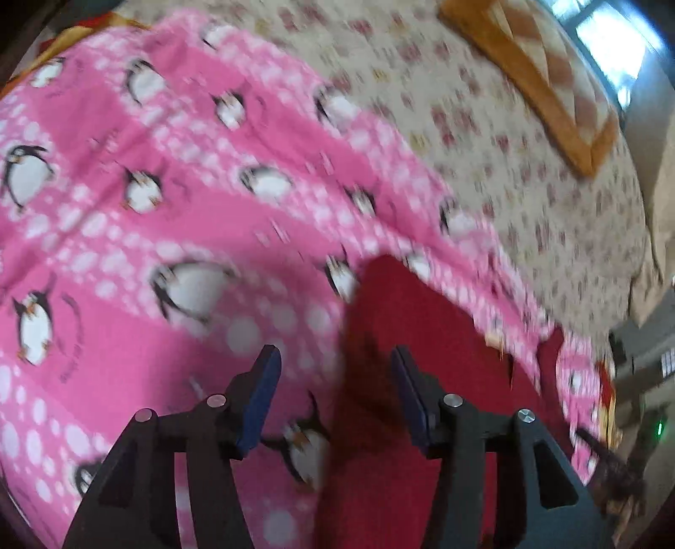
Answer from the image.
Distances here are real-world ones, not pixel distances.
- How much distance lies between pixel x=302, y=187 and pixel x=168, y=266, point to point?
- Approximately 6 in.
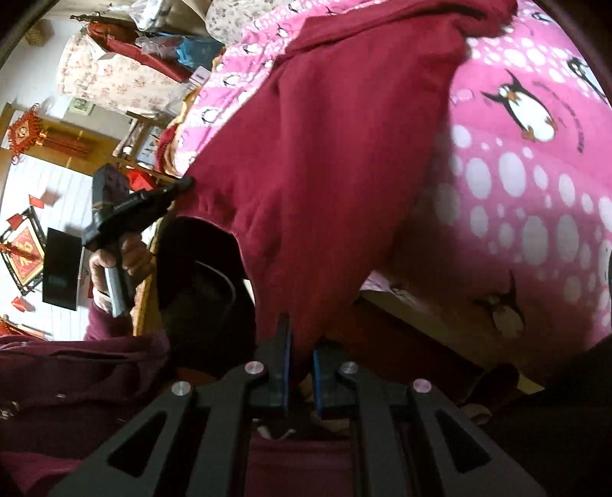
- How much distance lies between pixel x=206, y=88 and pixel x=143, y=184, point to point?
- Approximately 49 in.
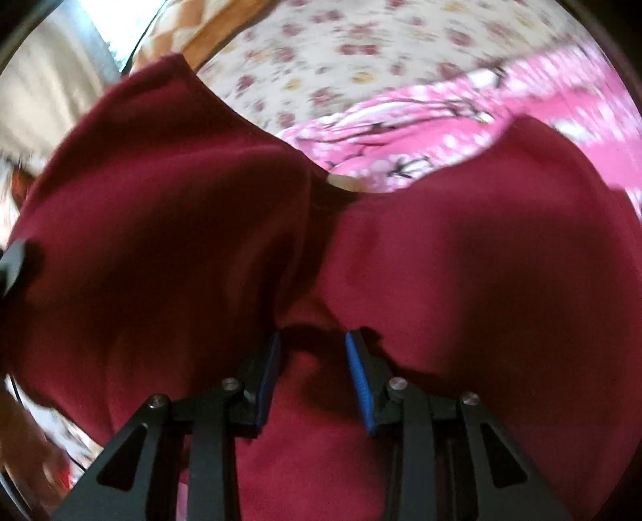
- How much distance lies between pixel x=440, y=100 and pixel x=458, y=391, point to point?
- Approximately 10 in.
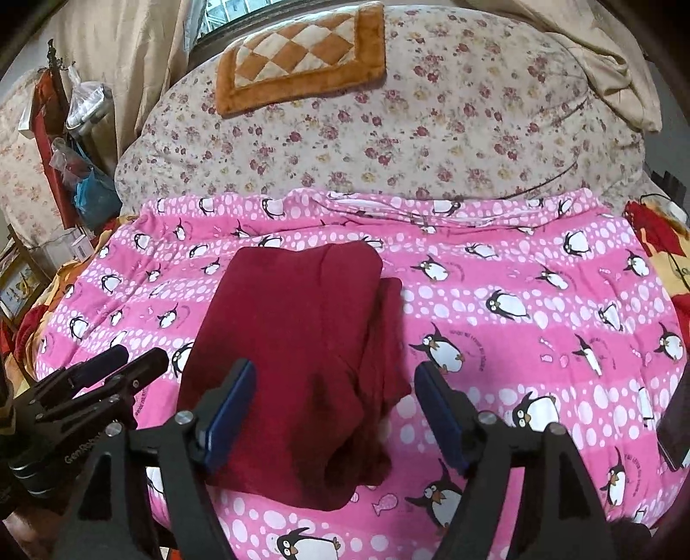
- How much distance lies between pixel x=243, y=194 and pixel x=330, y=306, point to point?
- Approximately 17 in.
